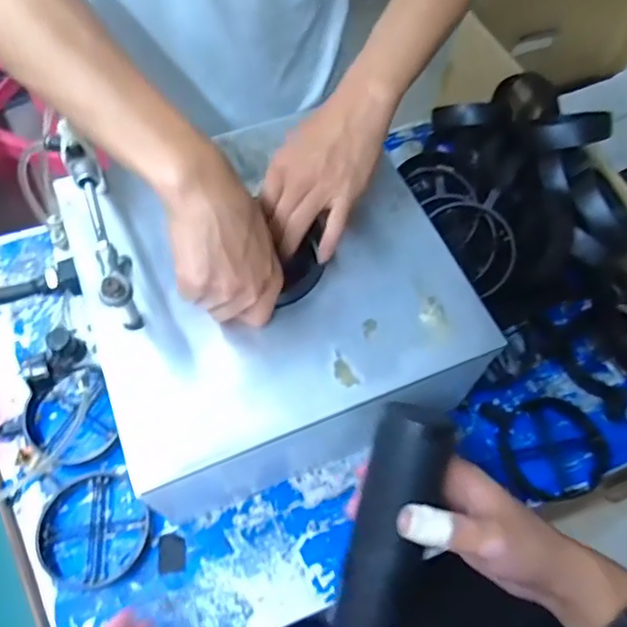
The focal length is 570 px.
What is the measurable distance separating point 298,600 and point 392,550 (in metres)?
0.16

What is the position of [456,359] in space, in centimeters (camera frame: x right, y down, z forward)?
(11.1, 3.5, 44.0)

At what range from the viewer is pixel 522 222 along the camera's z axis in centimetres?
59.5

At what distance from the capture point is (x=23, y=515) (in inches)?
21.16

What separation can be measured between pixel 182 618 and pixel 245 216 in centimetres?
35.5

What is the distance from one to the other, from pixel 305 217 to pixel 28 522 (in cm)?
38.7

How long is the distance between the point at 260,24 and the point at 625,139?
74.2cm

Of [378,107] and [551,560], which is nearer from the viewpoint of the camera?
[551,560]

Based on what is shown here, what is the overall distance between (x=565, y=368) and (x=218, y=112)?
1.560 ft

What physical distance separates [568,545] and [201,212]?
33.3cm

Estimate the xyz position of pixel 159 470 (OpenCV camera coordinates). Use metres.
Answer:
(-0.112, 0.114, 0.413)

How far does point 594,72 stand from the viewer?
1.03m

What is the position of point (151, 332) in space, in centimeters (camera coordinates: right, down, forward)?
(-13.0, 1.5, 45.8)

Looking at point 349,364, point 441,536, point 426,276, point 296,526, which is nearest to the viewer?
point 441,536

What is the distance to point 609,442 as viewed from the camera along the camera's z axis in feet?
1.87

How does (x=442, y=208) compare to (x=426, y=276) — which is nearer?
(x=426, y=276)

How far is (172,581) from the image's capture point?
509 mm

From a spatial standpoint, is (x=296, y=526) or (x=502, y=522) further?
(x=296, y=526)

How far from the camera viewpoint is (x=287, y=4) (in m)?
0.59

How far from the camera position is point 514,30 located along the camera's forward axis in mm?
965

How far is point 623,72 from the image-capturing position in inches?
39.61

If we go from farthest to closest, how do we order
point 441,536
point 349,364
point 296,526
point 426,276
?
point 296,526 → point 426,276 → point 349,364 → point 441,536

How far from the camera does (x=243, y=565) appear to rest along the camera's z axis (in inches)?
20.31
